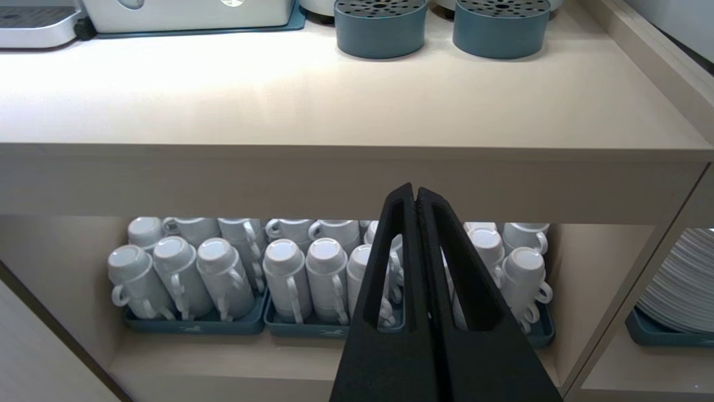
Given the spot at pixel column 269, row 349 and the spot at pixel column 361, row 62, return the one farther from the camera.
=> spot at pixel column 269, row 349
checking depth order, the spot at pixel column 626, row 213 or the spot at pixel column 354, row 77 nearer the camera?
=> spot at pixel column 626, row 213
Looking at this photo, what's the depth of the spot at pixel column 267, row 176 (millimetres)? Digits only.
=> 443
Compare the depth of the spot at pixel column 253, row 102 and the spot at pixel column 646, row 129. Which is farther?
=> spot at pixel column 253, row 102
